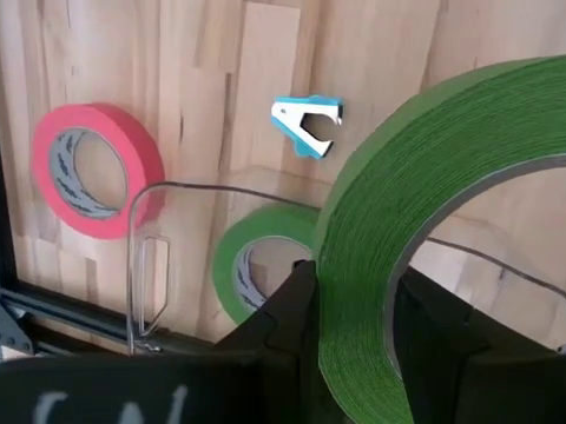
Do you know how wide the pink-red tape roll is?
10.6cm.
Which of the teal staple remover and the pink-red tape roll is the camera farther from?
The pink-red tape roll.
